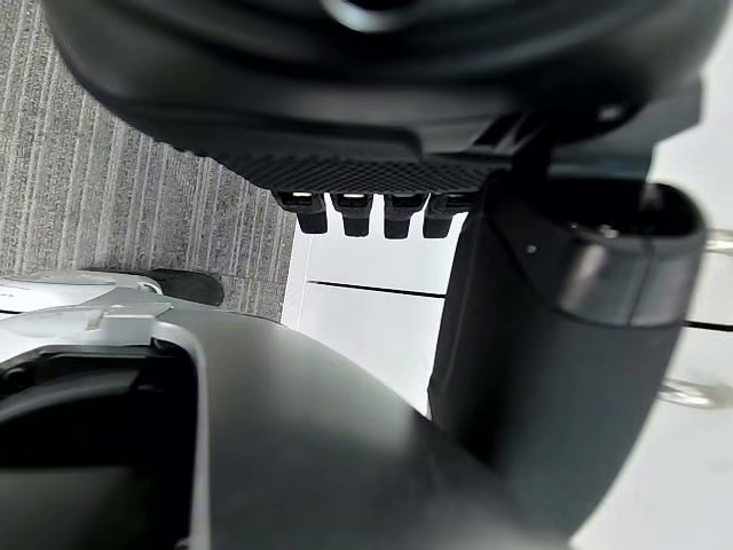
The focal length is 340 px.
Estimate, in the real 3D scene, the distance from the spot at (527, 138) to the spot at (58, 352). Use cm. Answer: 10.4 centimetres.
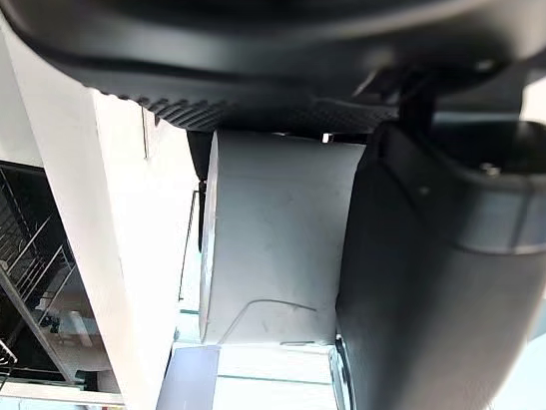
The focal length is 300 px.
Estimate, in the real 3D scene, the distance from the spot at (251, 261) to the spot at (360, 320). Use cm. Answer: 3.2 centimetres.
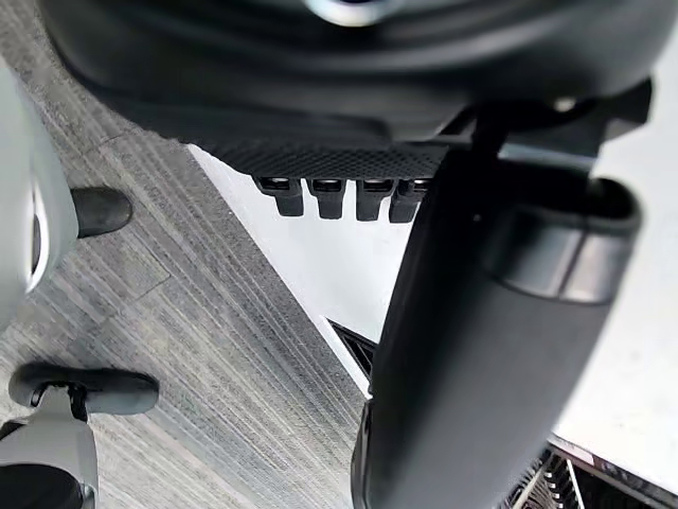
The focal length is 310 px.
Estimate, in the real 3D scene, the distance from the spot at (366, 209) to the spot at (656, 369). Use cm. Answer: 14.0 centimetres.
